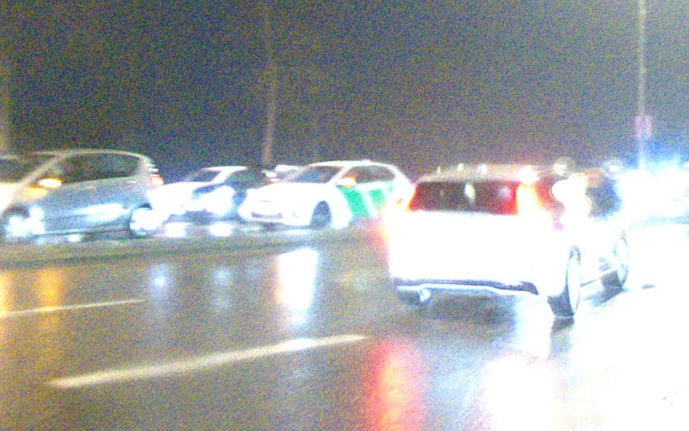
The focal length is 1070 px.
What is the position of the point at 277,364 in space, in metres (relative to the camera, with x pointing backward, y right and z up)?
(-8.10, -0.50, -1.05)

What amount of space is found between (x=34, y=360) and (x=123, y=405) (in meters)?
1.68

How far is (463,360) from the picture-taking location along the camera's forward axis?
27.2ft

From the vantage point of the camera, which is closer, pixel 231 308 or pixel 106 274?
pixel 231 308

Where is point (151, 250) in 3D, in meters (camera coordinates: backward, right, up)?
(-16.21, -2.85, -0.48)

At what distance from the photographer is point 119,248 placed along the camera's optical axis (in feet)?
53.4

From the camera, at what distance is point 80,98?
151ft

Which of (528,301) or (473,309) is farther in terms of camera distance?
(473,309)

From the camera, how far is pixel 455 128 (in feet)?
196

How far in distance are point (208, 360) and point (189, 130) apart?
41069mm

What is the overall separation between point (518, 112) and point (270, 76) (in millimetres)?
39447

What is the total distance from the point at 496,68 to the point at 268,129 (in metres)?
21.5

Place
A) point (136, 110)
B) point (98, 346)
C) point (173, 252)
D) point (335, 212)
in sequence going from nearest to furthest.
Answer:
point (98, 346), point (173, 252), point (335, 212), point (136, 110)

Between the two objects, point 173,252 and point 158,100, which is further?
point 158,100

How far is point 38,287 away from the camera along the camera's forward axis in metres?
12.6

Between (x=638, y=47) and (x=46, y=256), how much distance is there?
62.2 feet

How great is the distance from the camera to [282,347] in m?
8.84

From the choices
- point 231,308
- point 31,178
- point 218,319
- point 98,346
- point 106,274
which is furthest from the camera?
point 31,178

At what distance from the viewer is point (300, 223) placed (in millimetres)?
22150

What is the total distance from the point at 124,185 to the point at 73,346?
1076cm

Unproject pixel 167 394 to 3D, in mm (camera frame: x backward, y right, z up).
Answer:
(-7086, -1136, -1096)

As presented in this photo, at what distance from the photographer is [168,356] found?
8.43 m

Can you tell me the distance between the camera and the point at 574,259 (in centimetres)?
1034
